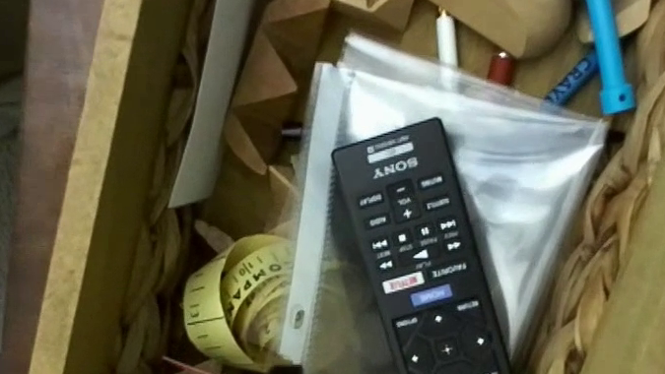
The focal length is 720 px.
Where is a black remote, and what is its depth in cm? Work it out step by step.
Pixel: (430, 280)
Edge pixels: (377, 302), (482, 269)
Size in pixels = sqrt((482 - 377)^2 + (302 - 269)^2) = 110 px
Actual size: about 4.3 cm
Depth = focal length * actual size / size in pixels = 720 * 4.3 / 110 = 28.1 cm
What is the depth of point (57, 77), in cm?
32.1
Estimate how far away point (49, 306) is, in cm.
22.3
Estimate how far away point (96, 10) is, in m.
0.31
